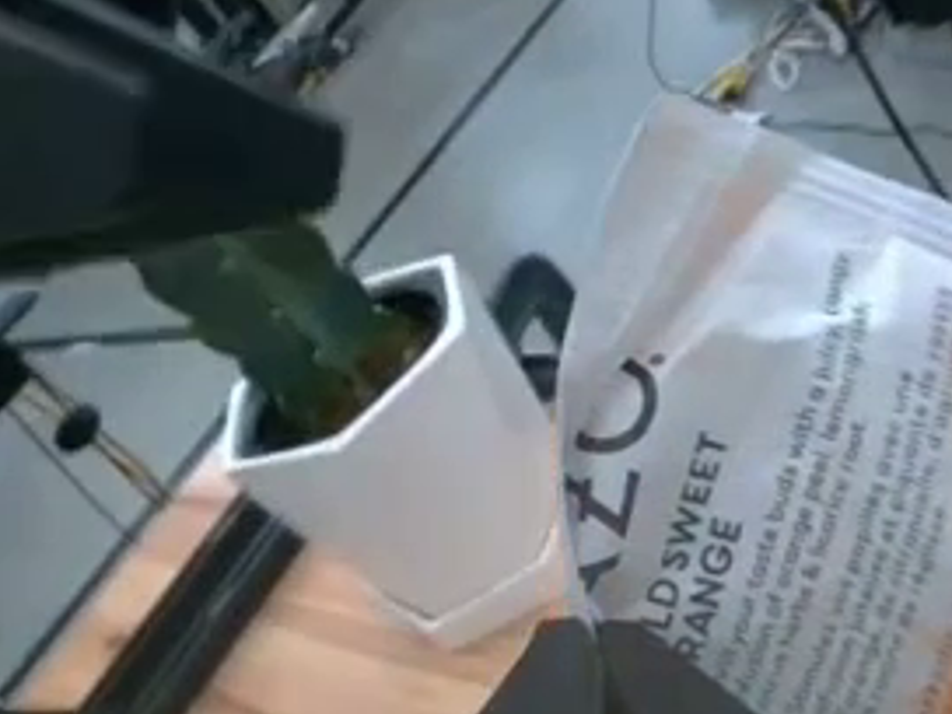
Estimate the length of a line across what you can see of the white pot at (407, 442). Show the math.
Real size ~ 12.6 cm
Opposite edges: (299, 533), (536, 397)
Apparent size = sqrt((536 - 299)**2 + (533 - 397)**2) = 273 px
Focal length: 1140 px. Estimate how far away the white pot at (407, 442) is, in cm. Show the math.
Depth = focal length * real size / apparent size = 1140 * 12.6 / 273 = 52.6 cm
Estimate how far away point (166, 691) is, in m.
0.650
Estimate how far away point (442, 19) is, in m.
4.246
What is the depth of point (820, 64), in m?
2.484
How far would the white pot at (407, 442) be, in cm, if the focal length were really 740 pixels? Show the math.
Depth = focal length * real size / apparent size = 740 * 12.6 / 273 = 34.2 cm
